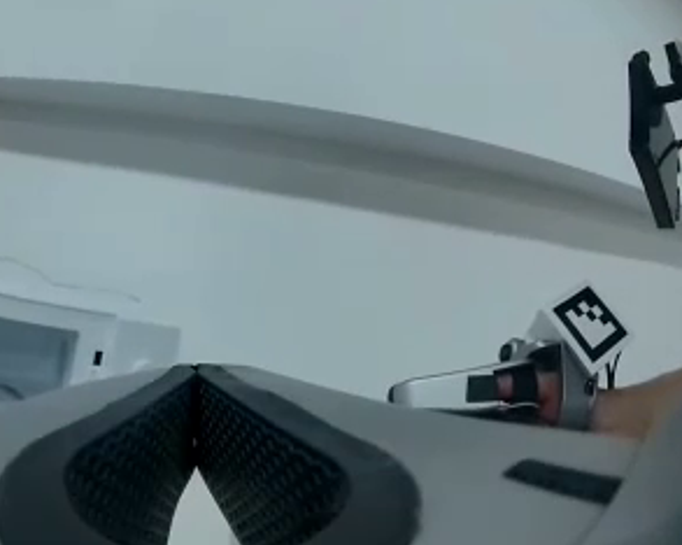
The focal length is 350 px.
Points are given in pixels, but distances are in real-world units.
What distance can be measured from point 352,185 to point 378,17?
16.77 inches

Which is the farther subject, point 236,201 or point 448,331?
point 448,331

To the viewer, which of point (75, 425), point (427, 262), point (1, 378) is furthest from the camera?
point (427, 262)

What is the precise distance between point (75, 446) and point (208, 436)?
50 mm

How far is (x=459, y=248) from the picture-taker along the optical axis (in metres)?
0.967

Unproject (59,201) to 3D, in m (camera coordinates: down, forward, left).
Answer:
(-0.160, 0.676, 0.697)

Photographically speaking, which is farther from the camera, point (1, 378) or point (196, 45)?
point (196, 45)

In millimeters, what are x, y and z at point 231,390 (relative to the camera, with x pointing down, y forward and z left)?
(35, 99, 29)

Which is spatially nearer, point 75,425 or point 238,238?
point 75,425

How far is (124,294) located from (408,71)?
0.859 metres

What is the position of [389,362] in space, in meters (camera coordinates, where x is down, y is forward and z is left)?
(0.213, 0.901, -0.121)

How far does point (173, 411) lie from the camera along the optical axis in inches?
3.70

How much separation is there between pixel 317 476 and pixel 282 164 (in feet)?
2.757

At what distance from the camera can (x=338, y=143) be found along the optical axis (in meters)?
0.881

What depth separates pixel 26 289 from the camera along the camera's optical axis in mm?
371

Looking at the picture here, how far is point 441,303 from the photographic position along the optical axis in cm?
94.4

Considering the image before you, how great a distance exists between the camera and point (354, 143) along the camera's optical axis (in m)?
0.872

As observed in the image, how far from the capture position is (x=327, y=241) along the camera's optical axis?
0.869 meters

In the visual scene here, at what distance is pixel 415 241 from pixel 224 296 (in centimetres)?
49.0

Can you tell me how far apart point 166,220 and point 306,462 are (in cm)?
80.8

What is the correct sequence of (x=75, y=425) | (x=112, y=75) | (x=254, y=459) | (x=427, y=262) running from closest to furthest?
(x=75, y=425) → (x=254, y=459) → (x=112, y=75) → (x=427, y=262)

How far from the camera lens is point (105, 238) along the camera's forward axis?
71.4 cm

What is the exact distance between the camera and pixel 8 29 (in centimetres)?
48.1
